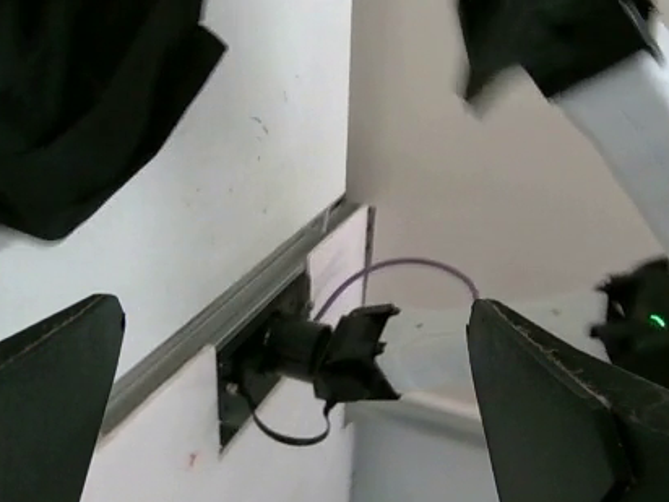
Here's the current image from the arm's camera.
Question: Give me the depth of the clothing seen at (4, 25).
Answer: Close to 22.8 centimeters.

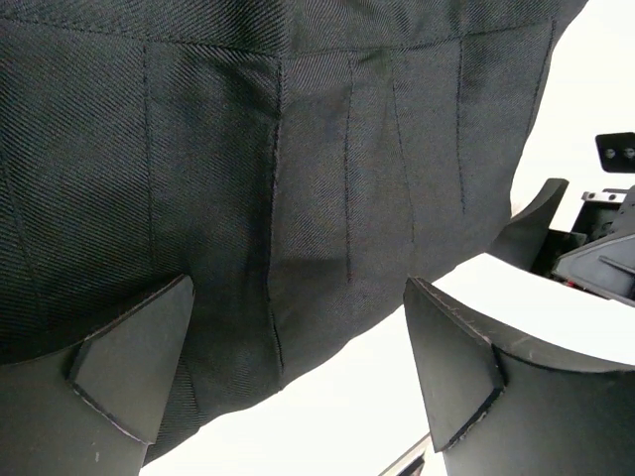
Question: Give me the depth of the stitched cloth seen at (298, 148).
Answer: Close to 14.4 centimeters.

